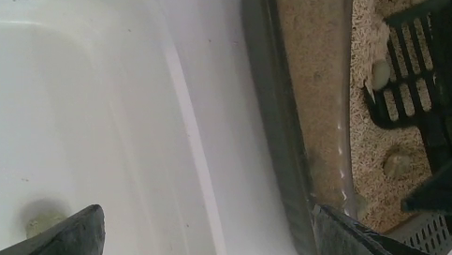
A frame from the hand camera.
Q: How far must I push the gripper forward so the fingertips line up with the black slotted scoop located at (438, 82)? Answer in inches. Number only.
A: 7.9
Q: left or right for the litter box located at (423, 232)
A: right
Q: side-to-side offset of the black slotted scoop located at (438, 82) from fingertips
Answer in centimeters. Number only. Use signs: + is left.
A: -21.8
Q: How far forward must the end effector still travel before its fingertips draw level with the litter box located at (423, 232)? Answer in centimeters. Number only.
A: 10.7
